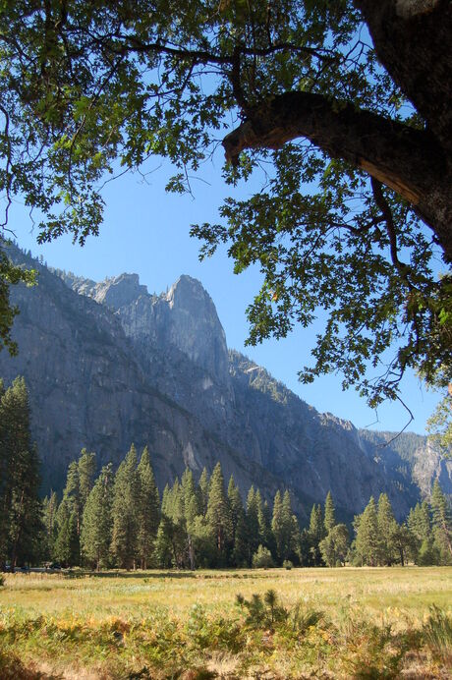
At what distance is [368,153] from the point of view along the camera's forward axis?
4.43 meters

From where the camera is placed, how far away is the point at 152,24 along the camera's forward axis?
18.7 ft

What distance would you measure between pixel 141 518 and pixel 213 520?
64.8ft

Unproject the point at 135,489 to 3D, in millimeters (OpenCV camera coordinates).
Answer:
(-12021, 19819, 59250)

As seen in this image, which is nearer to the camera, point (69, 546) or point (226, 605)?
point (226, 605)

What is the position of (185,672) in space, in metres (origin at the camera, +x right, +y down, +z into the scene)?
(-0.56, 4.55, 6.13)

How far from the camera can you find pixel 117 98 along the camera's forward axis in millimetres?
5387

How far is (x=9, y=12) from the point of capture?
438cm

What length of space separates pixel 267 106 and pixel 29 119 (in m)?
4.14

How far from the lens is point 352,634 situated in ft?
28.1

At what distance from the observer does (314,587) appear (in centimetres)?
2598

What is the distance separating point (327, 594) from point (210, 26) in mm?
21454

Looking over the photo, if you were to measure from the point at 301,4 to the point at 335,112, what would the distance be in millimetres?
2832

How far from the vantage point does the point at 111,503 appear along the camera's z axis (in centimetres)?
6531

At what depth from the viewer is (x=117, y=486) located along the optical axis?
214ft

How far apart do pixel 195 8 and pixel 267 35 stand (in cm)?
99

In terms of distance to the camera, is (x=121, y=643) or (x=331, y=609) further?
(x=331, y=609)

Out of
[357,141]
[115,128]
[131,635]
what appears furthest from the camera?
[131,635]

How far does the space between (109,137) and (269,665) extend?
25.2ft

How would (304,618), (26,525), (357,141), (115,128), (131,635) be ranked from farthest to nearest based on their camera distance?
(26,525)
(304,618)
(131,635)
(115,128)
(357,141)

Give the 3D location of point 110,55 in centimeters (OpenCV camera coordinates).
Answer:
(-154, -379, 596)

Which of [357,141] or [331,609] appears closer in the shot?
[357,141]

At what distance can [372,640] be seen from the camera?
25.6 ft
